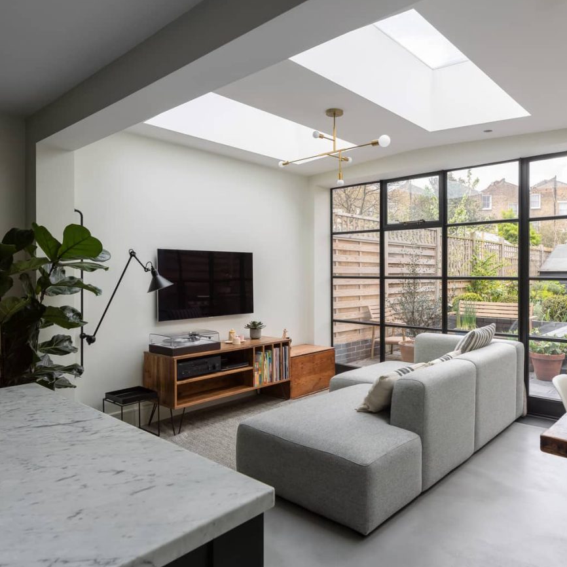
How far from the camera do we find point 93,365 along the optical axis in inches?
153

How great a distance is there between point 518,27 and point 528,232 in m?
2.39

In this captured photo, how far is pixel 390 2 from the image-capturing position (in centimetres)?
167

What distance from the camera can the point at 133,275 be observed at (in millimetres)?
4107

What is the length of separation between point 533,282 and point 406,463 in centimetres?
258

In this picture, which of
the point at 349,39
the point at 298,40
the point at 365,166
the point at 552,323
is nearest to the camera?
the point at 298,40

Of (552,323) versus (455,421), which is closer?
(455,421)

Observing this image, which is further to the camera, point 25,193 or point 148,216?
point 148,216

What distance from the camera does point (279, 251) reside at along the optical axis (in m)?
5.38

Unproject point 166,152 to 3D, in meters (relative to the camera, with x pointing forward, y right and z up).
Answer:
(4.32, -1.07, 1.20)

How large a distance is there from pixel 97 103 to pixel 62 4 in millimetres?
700

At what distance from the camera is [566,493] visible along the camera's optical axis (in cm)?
269

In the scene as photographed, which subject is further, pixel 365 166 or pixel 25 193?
pixel 365 166

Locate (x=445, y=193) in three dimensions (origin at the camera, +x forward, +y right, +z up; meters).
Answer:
(4.80, 1.70, 0.94)

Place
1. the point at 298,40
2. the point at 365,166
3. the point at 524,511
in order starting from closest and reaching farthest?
the point at 298,40 < the point at 524,511 < the point at 365,166

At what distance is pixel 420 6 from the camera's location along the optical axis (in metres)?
2.13

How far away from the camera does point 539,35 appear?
2.35 meters

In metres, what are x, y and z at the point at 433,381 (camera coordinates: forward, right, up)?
(2.71, 0.89, -0.58)

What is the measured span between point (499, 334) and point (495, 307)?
0.26 metres

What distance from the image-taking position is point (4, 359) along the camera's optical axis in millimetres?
2908

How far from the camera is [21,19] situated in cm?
223

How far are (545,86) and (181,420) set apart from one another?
369cm

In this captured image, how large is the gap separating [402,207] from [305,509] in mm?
3547
